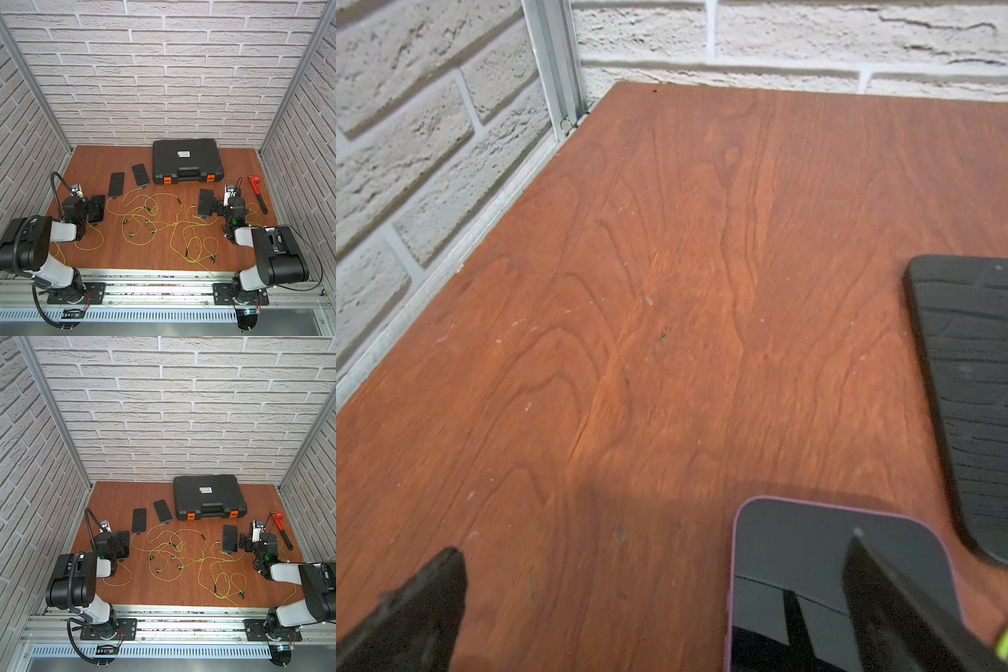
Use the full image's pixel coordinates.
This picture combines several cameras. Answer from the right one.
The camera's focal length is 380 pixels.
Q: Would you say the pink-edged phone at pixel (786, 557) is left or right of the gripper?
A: right
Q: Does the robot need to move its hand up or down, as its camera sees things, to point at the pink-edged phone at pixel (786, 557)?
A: down
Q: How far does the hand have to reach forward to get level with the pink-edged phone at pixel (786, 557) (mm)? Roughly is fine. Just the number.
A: 26
